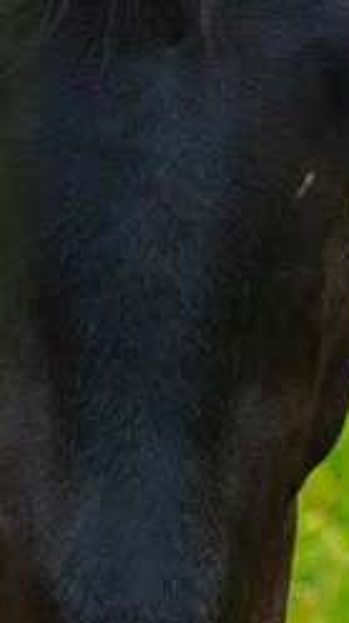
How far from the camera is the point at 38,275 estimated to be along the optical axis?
83.5 inches

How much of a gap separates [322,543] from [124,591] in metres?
2.82

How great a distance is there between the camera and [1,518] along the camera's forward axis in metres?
2.16

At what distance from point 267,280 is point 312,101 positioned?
202mm

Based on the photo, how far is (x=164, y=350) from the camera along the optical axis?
6.76 ft

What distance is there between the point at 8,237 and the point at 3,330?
10cm

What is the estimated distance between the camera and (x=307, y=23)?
87.4 inches

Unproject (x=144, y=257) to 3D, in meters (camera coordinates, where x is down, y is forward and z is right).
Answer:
(-0.06, 2.07, -0.03)

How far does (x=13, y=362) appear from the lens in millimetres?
2158

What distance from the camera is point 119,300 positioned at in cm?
206

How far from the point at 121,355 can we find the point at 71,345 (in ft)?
0.19

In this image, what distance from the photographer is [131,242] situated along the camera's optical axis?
2071 millimetres

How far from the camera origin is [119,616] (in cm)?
200

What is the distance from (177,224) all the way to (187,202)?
0.09ft

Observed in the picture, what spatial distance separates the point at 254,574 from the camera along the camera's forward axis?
2.23 metres

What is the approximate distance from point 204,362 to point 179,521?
16 cm

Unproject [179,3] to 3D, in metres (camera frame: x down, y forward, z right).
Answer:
(-0.33, 2.18, 0.01)

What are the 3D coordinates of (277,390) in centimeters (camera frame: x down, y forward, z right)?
(9, 223, 11)
